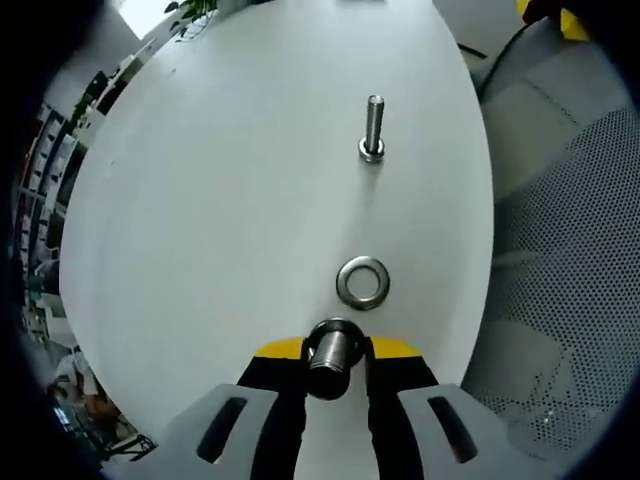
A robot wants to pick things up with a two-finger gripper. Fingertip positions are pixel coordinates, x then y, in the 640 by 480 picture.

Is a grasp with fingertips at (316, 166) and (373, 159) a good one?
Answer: No

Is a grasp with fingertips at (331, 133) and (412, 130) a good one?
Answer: Yes

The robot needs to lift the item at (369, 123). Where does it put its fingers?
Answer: [[349, 130], [395, 131]]

